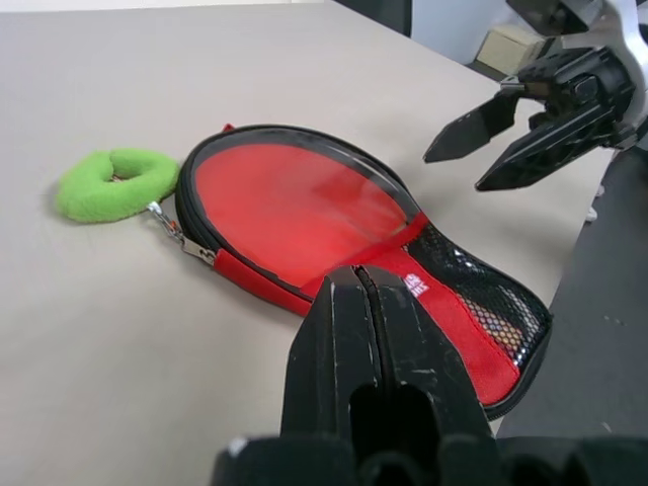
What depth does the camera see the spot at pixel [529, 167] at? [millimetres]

214 mm

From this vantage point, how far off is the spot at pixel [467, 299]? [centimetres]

24 cm

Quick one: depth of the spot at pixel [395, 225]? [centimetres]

29 cm

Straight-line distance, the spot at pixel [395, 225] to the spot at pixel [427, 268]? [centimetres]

5 cm

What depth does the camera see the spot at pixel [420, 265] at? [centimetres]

25 cm

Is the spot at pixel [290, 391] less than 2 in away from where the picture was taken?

Nope

